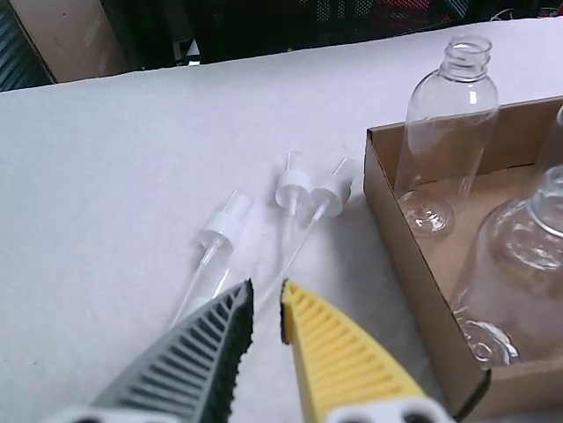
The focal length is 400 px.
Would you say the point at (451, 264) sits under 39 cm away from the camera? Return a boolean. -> True
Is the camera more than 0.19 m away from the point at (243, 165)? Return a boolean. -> True
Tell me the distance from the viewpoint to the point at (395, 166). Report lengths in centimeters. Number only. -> 26.7
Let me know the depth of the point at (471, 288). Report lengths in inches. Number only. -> 8.7
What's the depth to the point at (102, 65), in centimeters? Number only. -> 146.7
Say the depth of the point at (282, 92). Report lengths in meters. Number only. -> 0.390
